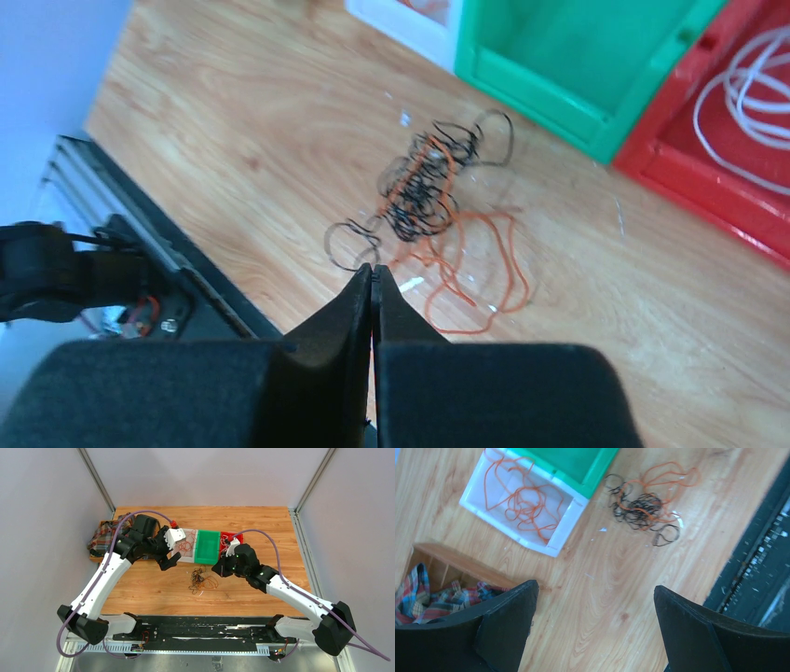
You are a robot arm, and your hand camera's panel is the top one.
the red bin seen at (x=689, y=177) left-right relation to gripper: Right
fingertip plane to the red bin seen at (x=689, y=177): 6.8 cm
